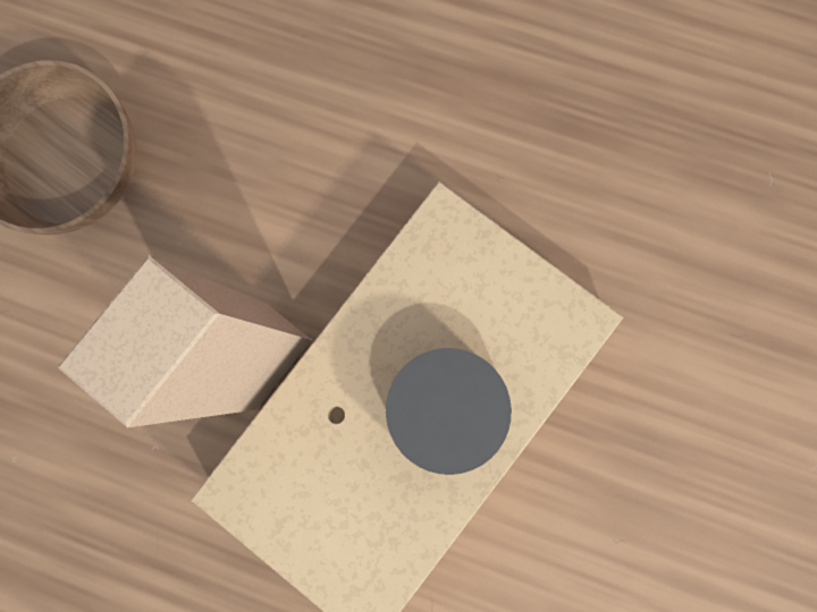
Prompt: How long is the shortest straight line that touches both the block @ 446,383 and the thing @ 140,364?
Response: Around 0.6 centimetres.

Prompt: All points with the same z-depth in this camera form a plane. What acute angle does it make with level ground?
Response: Around 7 degrees.

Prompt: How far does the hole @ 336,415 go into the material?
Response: Around 0.8 centimetres.

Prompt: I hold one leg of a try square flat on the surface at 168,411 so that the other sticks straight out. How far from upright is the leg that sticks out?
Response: Around 90 degrees.

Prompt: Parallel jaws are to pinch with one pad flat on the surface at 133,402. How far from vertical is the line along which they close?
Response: Around 1 degree.

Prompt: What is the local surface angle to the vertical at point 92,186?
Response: Around 90 degrees.

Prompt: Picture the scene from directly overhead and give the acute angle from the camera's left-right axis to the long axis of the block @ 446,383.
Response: Around 52 degrees.

